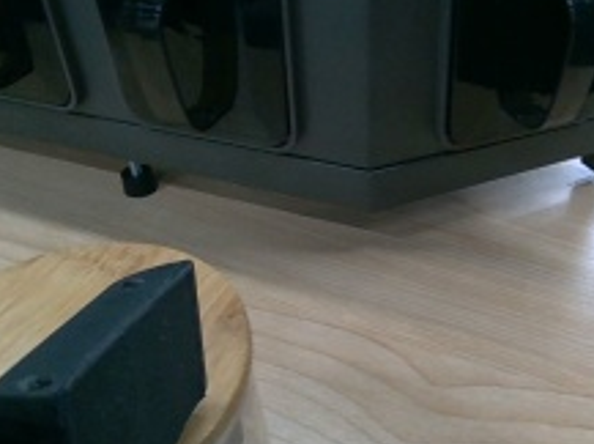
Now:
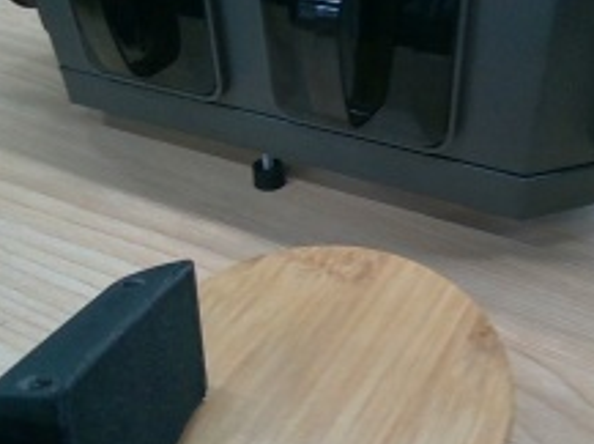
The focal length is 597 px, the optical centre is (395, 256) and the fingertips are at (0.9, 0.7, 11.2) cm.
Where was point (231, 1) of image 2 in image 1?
[72, 11]
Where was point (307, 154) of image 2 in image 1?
[170, 160]
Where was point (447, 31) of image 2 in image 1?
[277, 34]
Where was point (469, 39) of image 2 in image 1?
[296, 41]
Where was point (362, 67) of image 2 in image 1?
[209, 70]
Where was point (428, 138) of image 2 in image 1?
[273, 138]
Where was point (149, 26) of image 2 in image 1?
out of view
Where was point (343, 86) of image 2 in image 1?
[177, 90]
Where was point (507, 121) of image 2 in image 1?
[344, 118]
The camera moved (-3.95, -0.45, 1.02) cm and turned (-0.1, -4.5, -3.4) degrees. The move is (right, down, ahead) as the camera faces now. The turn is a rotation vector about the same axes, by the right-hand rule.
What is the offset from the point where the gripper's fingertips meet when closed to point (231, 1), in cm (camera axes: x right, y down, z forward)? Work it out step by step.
In image 1: (72, 11)
Lens distortion: small
Corrected for the turn = (72, 11) rotated by (0.1, 4.5, 3.4) degrees = (144, 2)
Parallax in x = 144 - 231 = -87 px
Pixels from centre = 144 - 395 = -251 px
Depth = (focal length × move right - pixels from centre × move ahead) / parallax = (597 × (-3.95) - (-251) × 1.02) / (-87) = (-2358.15 - (-256.02)) / (-87) = -2102.13 / (-87) = 24.2 cm
Right of the camera = (x - centre x) × depth / focal length = (231 - 395) × 24.2 / 597 = -6.6 cm
Down from the camera = (y - centre y) × depth / focal length = (1 - 256) × 24.2 / 597 = -10.3 cm
From the fingertips = (right, down, depth) - fingertips = (-6.6, -10.3, 24.2) - (0.9, 0.7, 11.2) = (-7.5, -11.0, 13.0) cm
Is that point where the fingertips would close? no
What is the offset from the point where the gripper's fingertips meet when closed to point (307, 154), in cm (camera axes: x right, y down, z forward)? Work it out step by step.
In image 1: (170, 160)
Lens distortion: small
Corrected for the turn = (170, 160) rotated by (0.1, 4.5, 3.4) degrees = (228, 150)
Parallax in x = 228 - 307 = -79 px
Pixels from centre = 228 - 395 = -167 px
Depth = (focal length × move right - pixels from centre × move ahead) / parallax = (597 × (-3.95) - (-167) × 1.02) / (-79) = (-2358.15 - (-170.34)) / (-79) = -2187.81 / (-79) = 27.7 cm
Right of the camera = (x - centre x) × depth / focal length = (307 - 395) × 27.7 / 597 = -4.1 cm
Down from the camera = (y - centre y) × depth / focal length = (154 - 256) × 27.7 / 597 = -4.7 cm
From the fingertips = (right, down, depth) - fingertips = (-4.1, -4.7, 27.7) - (0.9, 0.7, 11.2) = (-5.0, -5.4, 16.5) cm
Is that point where the fingertips would close? no
